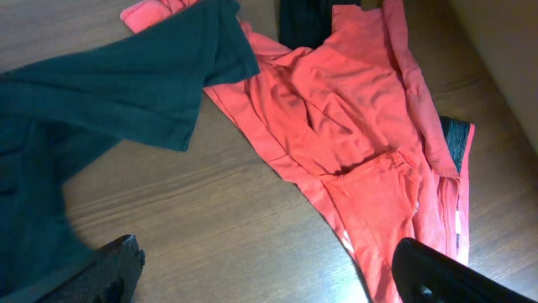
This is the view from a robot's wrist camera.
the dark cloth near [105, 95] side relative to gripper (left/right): Left
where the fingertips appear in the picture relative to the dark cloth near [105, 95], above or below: Below
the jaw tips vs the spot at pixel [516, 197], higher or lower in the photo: Lower
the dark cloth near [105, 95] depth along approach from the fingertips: 32 centimeters
